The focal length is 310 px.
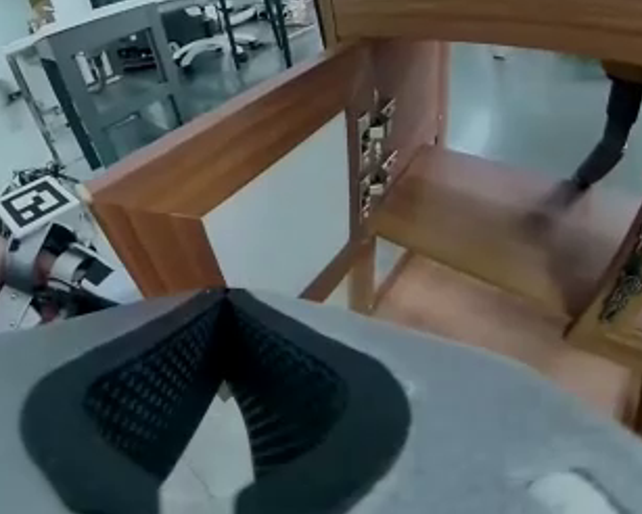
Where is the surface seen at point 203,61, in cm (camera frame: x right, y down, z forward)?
(-60.9, -105.4, 141.0)

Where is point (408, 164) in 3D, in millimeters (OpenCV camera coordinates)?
(139, -134, 484)

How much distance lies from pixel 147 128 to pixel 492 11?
4.548 feet

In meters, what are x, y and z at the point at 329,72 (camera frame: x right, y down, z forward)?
(0.013, -0.139, 0.219)

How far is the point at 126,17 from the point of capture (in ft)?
1.980

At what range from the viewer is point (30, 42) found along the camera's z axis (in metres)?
0.819

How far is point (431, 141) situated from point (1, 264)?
0.629m

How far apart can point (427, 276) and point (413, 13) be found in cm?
56.8

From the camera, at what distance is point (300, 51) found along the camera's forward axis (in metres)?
1.355

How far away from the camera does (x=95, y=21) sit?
0.540 m

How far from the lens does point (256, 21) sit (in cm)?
207.5

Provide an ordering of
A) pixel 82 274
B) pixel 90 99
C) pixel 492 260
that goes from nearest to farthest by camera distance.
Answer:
pixel 82 274, pixel 492 260, pixel 90 99

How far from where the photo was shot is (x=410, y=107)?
1.336 feet

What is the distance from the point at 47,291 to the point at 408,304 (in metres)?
0.608

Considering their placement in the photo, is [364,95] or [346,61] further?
[364,95]

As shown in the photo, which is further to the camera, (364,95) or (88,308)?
(364,95)

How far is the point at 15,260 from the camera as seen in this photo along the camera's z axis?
170mm

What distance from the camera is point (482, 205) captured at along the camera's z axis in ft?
1.392

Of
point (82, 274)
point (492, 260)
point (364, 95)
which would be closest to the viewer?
point (82, 274)

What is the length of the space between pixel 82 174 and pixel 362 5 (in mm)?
1588

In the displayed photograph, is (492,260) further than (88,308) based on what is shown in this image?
Yes

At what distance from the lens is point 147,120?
48.37 inches

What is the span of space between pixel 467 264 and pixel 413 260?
13.72 inches
